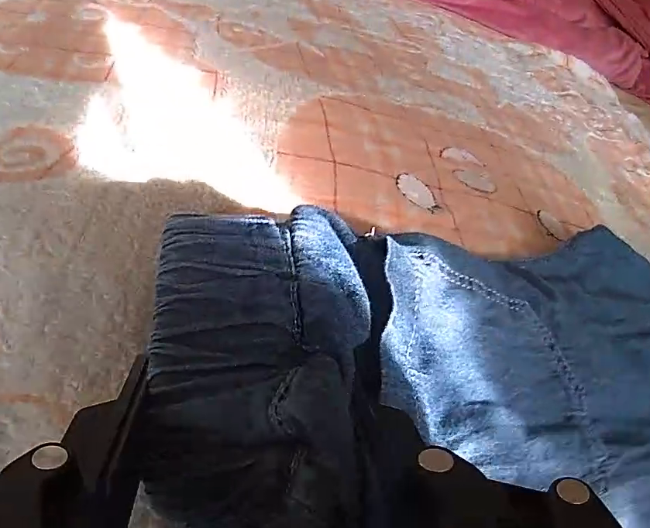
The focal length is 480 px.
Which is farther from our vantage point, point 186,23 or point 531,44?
point 531,44

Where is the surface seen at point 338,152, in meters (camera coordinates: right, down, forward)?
(0.010, -0.069, 0.293)

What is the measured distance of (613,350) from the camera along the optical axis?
22.8cm

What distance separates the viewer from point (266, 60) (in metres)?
0.361

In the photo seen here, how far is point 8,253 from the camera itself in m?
0.166

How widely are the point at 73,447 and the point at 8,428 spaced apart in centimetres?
7.9

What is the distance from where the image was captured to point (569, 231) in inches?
12.81

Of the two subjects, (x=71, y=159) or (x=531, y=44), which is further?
(x=531, y=44)

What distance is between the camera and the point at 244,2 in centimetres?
45.9

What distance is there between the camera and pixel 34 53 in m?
0.280

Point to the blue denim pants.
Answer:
[574,365]

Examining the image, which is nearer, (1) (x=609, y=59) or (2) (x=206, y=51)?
(2) (x=206, y=51)

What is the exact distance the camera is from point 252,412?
107 millimetres

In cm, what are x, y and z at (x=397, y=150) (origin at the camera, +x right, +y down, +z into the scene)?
(5.1, -7.7, 31.8)

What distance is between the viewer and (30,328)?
5.88 inches

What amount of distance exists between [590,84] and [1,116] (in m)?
0.846

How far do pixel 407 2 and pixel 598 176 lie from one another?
1.451 ft

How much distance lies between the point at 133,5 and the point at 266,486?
0.450 metres
